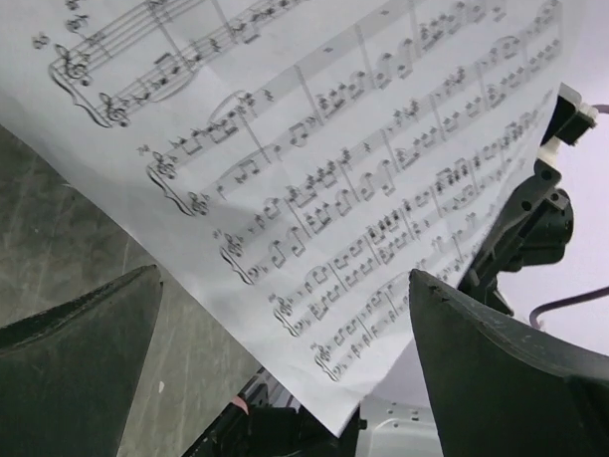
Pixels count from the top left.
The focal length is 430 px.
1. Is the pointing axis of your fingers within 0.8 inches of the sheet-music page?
no
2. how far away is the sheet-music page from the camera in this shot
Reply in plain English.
The depth of the sheet-music page is 6.0 inches.
